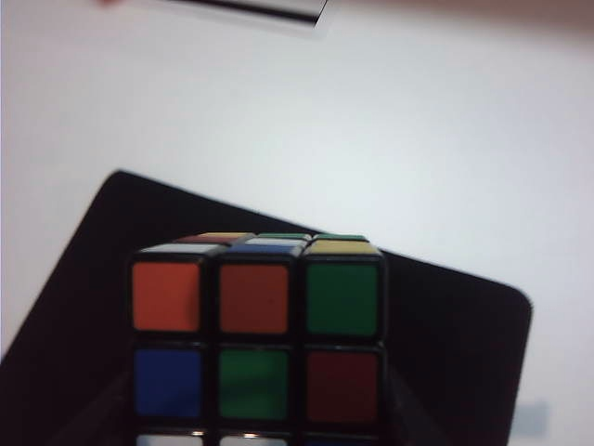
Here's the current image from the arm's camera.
**i need the depth for point (448, 300)
(Unit: centimeters)**
~29.9 cm

**i need the depth for point (158, 163)
(Unit: centimeters)**
~38.6 cm

**i need the depth for point (548, 150)
(Unit: centimeters)**
~33.2 cm

